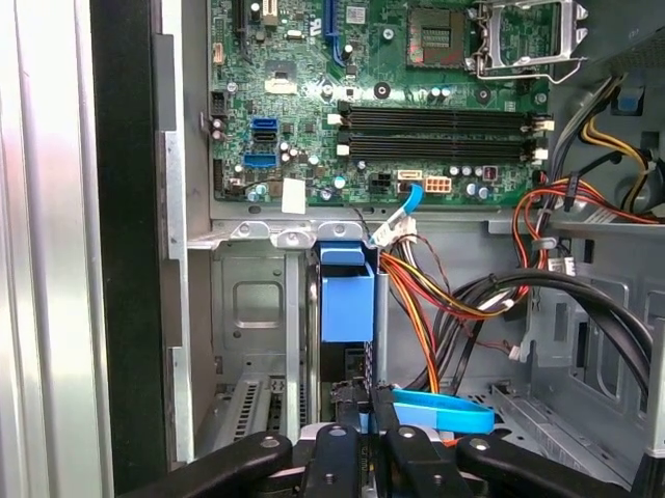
> Depth reading at the spot at (x=538, y=206)? No need to be exact.
~318 mm
> dist the spot at (x=8, y=193) to the spot at (x=236, y=468)? No need to be exact.
~322 mm
> Check whether the distance from the camera to the spot at (x=361, y=329) is below 80 mm. Answer yes or no.
no
> What's the distance between the spot at (x=218, y=375) and the spot at (x=538, y=206)? No need to be exact.
~284 mm
